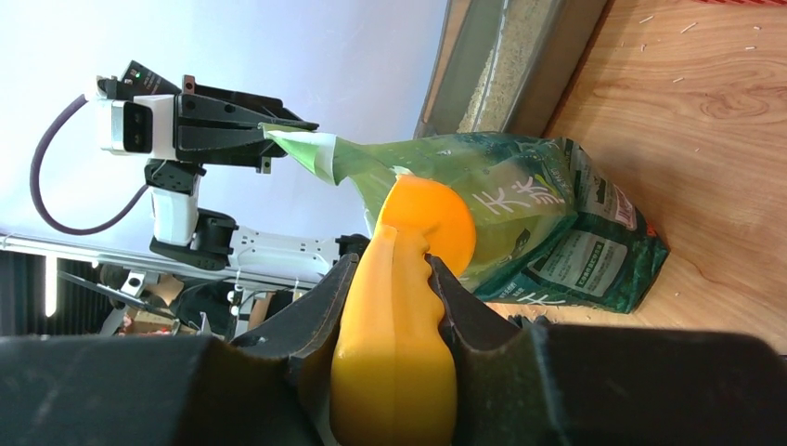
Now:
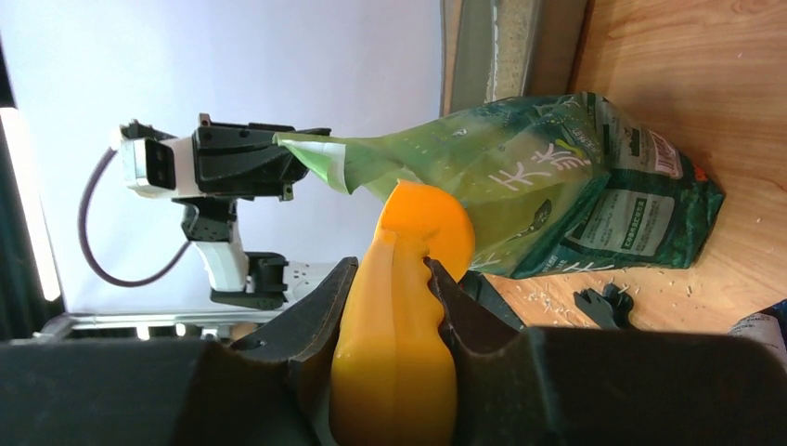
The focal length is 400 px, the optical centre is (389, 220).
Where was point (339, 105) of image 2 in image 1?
[320, 76]
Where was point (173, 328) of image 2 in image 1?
[89, 264]
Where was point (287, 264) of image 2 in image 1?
[236, 228]
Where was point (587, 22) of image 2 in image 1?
[577, 72]
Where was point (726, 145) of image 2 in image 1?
[667, 223]
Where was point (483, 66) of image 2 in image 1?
[471, 79]
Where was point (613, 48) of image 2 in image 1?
[595, 105]
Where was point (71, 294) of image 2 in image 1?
out of view
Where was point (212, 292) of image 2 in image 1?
[153, 241]
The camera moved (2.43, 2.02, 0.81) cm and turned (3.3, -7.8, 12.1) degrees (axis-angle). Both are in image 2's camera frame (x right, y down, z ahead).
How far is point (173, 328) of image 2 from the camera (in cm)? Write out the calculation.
Same point in image 1: (89, 264)
Lens distortion: small
Corrected for the turn = (89, 264) rotated by (-3.3, 7.8, -12.1) degrees = (180, 335)
Parallax in x = 180 - 173 = 7 px, too small to triangulate
Estimated depth ~ 104.0 cm
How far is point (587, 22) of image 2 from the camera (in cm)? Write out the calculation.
Same point in image 1: (577, 72)
Lens distortion: small
Corrected for the turn = (577, 72) rotated by (-3.3, 7.8, -12.1) degrees = (607, 45)
Parallax in y = 45 - 22 = 23 px
Pixels from centre = 45 - 220 = -175 px
Depth = (focal length * move down - pixels from centre * move ahead) / parallax = (400 * 2.02 - (-175) * 0.81) / 23 = (808 - (-141.75)) / 23 = 949.75 / 23 = 41.3 cm
